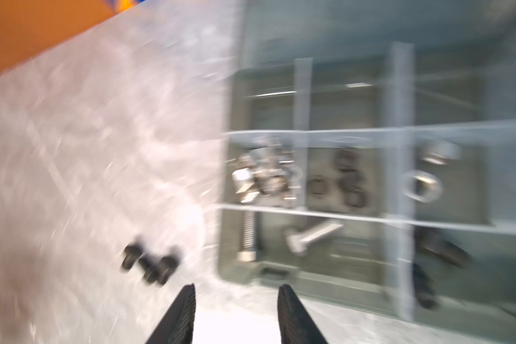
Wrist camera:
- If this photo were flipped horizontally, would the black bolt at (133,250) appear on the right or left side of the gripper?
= right
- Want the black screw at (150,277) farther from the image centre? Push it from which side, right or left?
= right
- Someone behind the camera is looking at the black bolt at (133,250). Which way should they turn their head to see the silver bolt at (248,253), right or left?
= right
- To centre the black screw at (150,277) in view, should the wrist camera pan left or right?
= left
